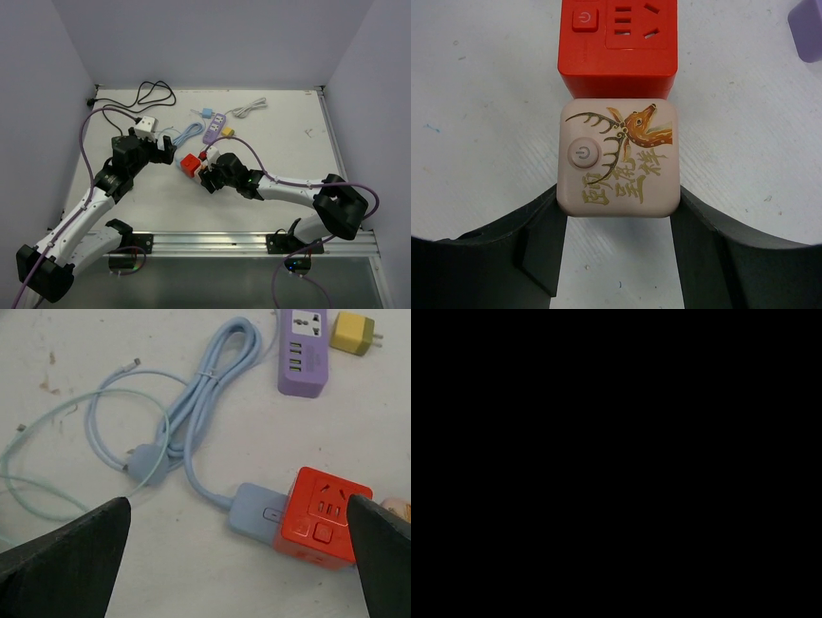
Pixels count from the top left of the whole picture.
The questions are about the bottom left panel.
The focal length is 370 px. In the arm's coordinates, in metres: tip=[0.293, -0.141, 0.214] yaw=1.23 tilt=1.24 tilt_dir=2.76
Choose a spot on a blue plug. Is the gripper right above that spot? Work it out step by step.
Blue plug: pixel (255, 512)
Going straight down, the gripper lands at: (220, 554)
Error right in the image ≈ 0.029 m
Error up in the image ≈ 0.034 m
Image right, in the arm's axes = (cos(yaw), sin(yaw)) = (cos(1.23), sin(1.23)) = (0.334, 0.942)
Image up, in the arm's axes = (-sin(yaw), cos(yaw)) = (-0.942, 0.334)
Move = error right × image right + error up × image up = 0.029 × (0.334, 0.942) + 0.034 × (-0.942, 0.334) = (-0.022, 0.039) m
New position = tip + move = (0.293, -0.141) + (-0.022, 0.039) = (0.271, -0.102) m
Length of the move = √((-0.022)² + 0.039²) = 0.045 m
Lined up (within 0.02 m)? 0.045 ≥ 0.02, so no
